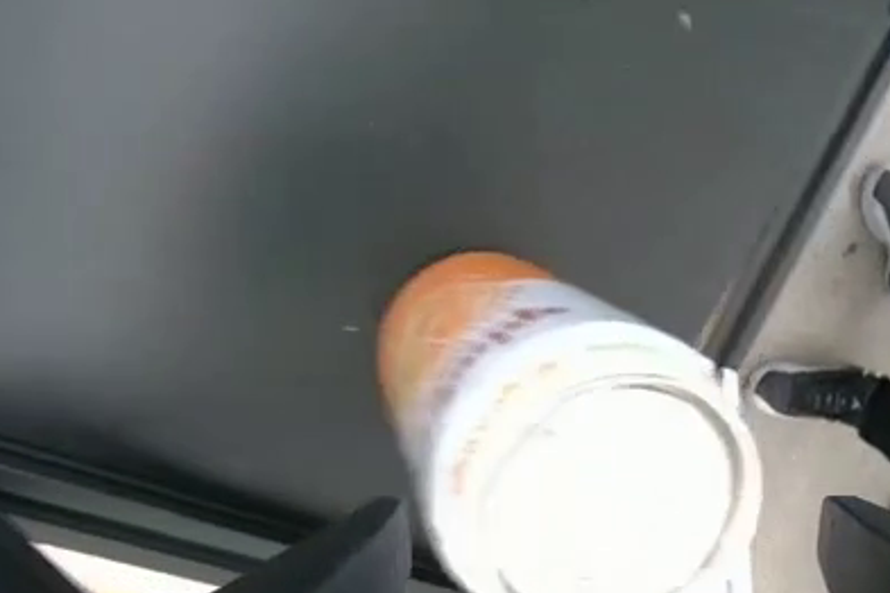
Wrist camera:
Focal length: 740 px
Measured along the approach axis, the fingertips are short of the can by 2.3 cm.
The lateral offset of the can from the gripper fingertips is 0.5 cm to the left.
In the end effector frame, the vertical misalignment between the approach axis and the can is 0.5 cm up.
